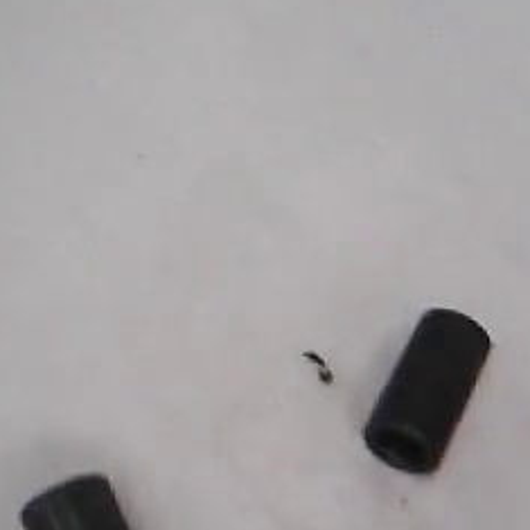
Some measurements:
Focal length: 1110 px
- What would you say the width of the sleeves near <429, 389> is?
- I'd put it at 1.7 cm.
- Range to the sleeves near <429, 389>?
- 23.5 cm.
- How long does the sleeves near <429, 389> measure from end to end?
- My estimate is 3.8 cm.
